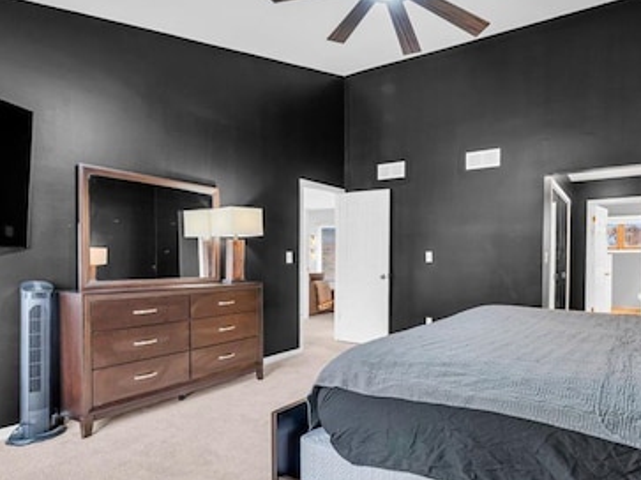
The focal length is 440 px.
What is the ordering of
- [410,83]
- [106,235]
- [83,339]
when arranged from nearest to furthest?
[83,339]
[106,235]
[410,83]

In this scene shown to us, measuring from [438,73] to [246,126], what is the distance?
212 centimetres

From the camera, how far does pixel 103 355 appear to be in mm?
2970

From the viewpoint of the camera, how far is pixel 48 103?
330 cm

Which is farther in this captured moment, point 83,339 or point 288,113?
point 288,113

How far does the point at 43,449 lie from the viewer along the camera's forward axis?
277 cm

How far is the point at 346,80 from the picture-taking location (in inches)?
216

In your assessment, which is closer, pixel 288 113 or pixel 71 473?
pixel 71 473

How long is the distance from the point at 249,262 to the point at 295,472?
301 cm

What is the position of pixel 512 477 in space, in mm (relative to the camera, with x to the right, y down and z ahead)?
(524, 645, 1080)

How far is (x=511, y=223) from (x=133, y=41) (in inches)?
141

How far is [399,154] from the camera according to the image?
501cm

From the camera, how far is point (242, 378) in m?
3.97

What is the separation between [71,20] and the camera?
3.45 m

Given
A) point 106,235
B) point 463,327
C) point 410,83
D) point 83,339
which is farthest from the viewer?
point 410,83

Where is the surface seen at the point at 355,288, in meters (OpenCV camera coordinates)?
(0.47, 0.60, 5.32)

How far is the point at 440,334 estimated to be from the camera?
1.83 meters

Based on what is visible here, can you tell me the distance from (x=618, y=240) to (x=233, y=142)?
7.05 metres

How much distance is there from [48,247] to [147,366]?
1.00 meters

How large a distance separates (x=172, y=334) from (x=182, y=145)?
5.37ft

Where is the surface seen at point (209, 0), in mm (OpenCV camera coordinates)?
(-785, -1797, 3648)

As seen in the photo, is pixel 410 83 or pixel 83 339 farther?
pixel 410 83

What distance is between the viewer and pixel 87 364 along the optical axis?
2909mm
